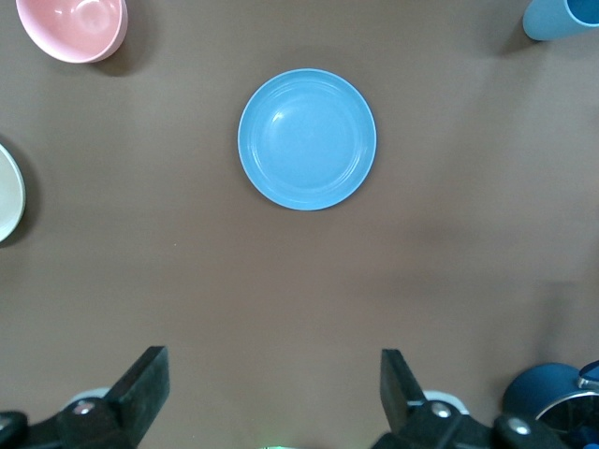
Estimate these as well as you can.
further back: the surface at [47, 24] or the surface at [82, 332] ... The surface at [82, 332].
the surface at [258, 274] z distance from camera ... 592 mm.
the surface at [572, 347] compared to the surface at [325, 65], nearer ... The surface at [325, 65].
